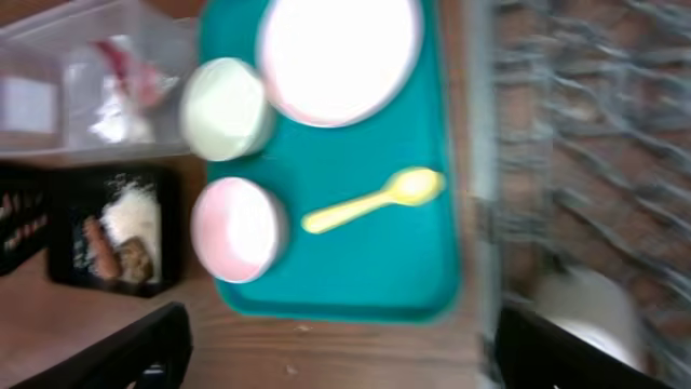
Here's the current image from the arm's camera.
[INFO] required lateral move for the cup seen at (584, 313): right
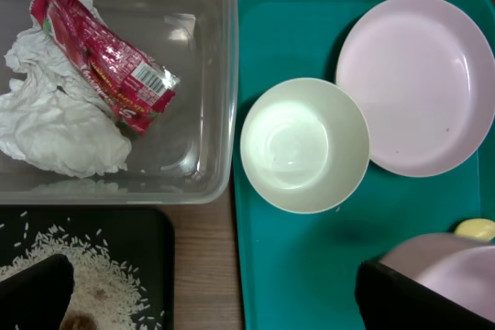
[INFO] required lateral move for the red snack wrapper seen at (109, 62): left
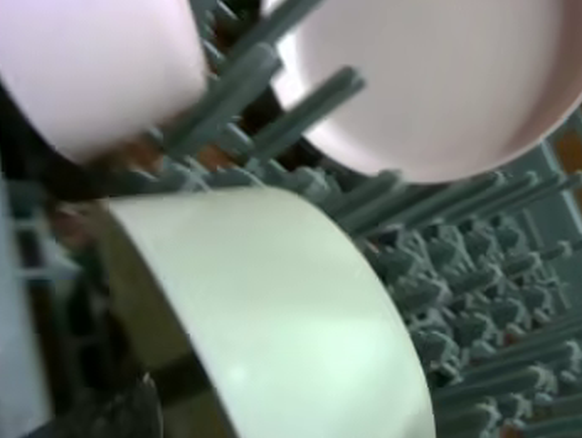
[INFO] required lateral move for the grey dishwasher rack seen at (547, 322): right
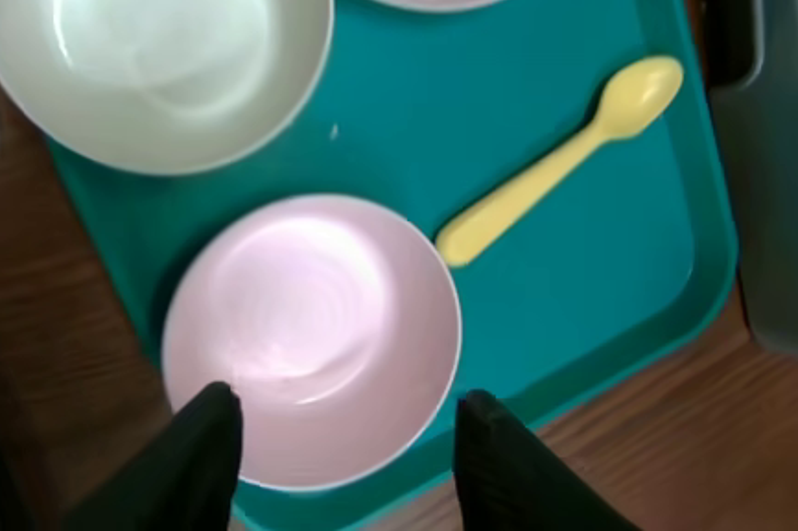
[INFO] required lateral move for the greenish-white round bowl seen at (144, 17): left
